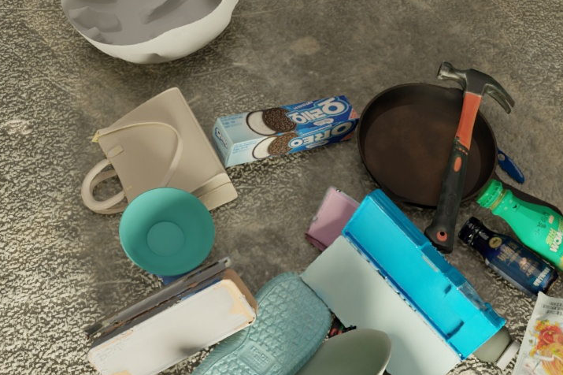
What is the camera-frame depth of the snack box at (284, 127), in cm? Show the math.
Edge pixels: (213, 144), (356, 112)
Real span across the line of sight ≈ 22.3 cm
Apparent span = √((356 − 213)² + (144 − 112)²) = 147 px
Focal length ≈ 720 px
Distance from the camera = focal length × real span ÷ apparent span = 720 × 22.3 ÷ 147 = 109.2 cm
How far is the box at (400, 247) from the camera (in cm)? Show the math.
Edge pixels: (353, 213), (464, 319)
Real span across the line of sight ≈ 22.0 cm
Apparent span = √((464 − 353)² + (319 − 213)²) = 153 px
Distance from the camera = focal length × real span ÷ apparent span = 720 × 22.0 ÷ 153 = 103.5 cm
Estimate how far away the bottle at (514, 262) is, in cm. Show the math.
Edge pixels: (463, 226), (550, 288)
Real span across the line of sight ≈ 15.9 cm
Apparent span = √((550 − 463)² + (288 − 226)²) = 107 px
Distance from the camera = focal length × real span ÷ apparent span = 720 × 15.9 ÷ 107 = 107.0 cm
